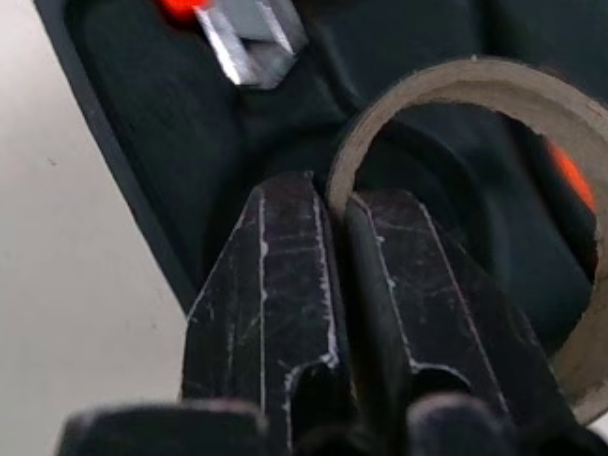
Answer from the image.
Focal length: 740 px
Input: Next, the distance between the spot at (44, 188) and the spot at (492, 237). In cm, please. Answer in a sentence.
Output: The Euclidean distance from the spot at (44, 188) to the spot at (492, 237) measures 9.7 cm.
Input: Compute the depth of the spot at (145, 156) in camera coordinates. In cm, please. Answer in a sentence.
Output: The spot at (145, 156) appears at a camera distance of 14.4 cm.
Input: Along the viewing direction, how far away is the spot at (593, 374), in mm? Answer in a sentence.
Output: Measured from the camera, the spot at (593, 374) is 126 mm away.
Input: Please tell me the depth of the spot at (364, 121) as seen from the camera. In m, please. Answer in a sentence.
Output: From where the picture was taken, the spot at (364, 121) is about 0.128 m away.
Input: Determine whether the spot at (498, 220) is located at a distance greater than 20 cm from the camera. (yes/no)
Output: no
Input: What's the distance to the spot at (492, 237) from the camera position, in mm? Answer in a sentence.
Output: The range from the camera to the spot at (492, 237) is 149 mm.
